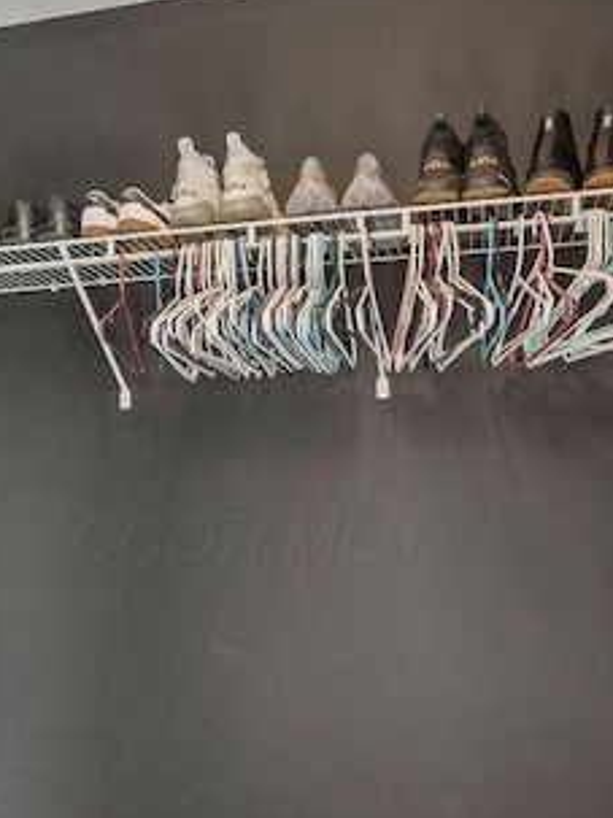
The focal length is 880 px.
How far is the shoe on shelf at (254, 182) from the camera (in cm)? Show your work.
Edges: (236, 131), (236, 221)
Actual size ≈ 18.3 cm
Size in pixels = 221 − 131 = 90 px
Depth = focal length × actual size ÷ size in pixels = 880 × 18.3 ÷ 90 = 178.9 cm
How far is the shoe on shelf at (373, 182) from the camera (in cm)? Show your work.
Edges: (340, 202), (399, 203)
Actual size ≈ 11.7 cm
Size in pixels = √((399 − 340)² + (203 − 202)²) = 59 px
Depth = focal length × actual size ÷ size in pixels = 880 × 11.7 ÷ 59 = 174.5 cm
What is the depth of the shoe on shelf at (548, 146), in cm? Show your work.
Edges: (552, 109), (552, 194)
Actual size ≈ 15.7 cm
Size in pixels = 194 − 109 = 85 px
Depth = focal length × actual size ÷ size in pixels = 880 × 15.7 ÷ 85 = 162.5 cm
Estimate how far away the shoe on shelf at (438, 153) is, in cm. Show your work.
Edges: (444, 112), (426, 204)
Actual size ≈ 17.9 cm
Size in pixels = √((444 − 426)² + (204 − 112)²) = 94 px
Depth = focal length × actual size ÷ size in pixels = 880 × 17.9 ÷ 94 = 167.6 cm
